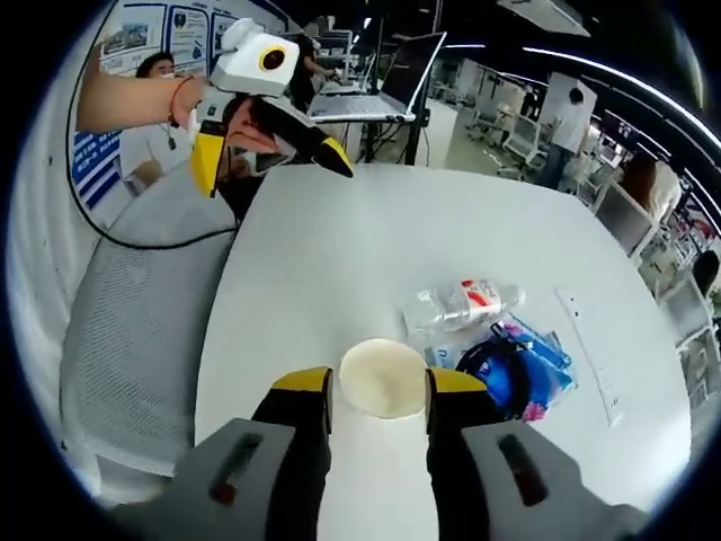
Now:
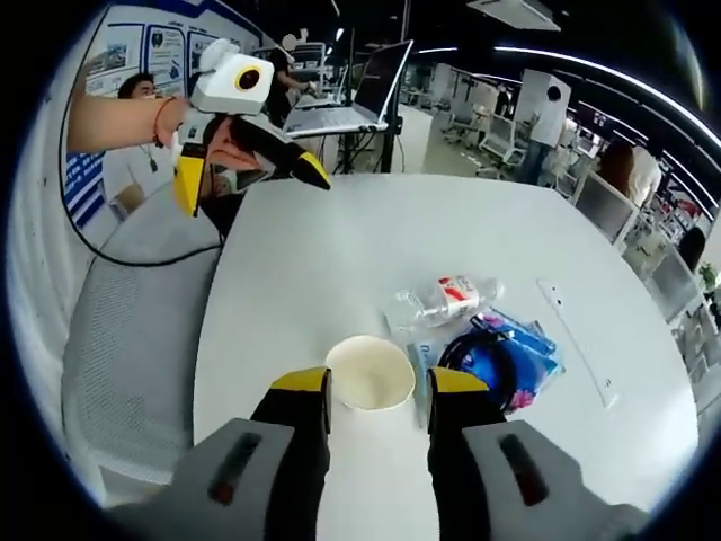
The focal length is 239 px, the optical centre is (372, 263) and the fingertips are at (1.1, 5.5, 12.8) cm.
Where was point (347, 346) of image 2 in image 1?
[364, 349]
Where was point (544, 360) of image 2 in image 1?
[559, 374]
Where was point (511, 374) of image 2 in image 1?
[525, 385]
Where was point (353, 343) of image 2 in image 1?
[370, 345]
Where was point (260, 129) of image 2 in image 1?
[282, 111]
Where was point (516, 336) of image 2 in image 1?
[534, 347]
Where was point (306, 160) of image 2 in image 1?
[330, 146]
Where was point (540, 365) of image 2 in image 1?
[554, 379]
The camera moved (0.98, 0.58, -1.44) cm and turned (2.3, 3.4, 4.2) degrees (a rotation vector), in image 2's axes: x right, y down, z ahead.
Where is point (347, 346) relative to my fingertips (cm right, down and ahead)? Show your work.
Match in image 1: (364, 349)
Lens distortion: small
Without the rotation = (364, 349) rotated by (-2.3, -3.4, -4.2) degrees = (356, 361)
Parallax in y = 361 - 346 = 15 px
Pixels from centre = 361 - 263 = 98 px
Depth = (focal length * move down - pixels from centre * move ahead) / parallax = (239 * 0.58 - 98 * (-1.44)) / 15 = (138.62 - (-141.12)) / 15 = 279.74 / 15 = 18.6 cm
Right of the camera ~ -2.0 cm
Down from the camera ~ 6.9 cm
From the fingertips = (right, down, depth) - fingertips = (-2.0, 6.9, 18.6) - (1.1, 5.5, 12.8) = (-3.1, 1.4, 5.8) cm
Between the fingers? no
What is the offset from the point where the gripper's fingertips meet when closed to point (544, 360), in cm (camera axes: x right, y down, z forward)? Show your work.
Match in image 1: (559, 374)
Lens distortion: too large to triangulate
Estimated depth ~ 21.5 cm
Right of the camera ~ 20.8 cm
Down from the camera ~ 11.7 cm
From the fingertips = (right, down, depth) - fingertips = (20.8, 11.7, 21.5) - (1.1, 5.5, 12.8) = (19.7, 6.2, 8.7) cm
Between the fingers? no
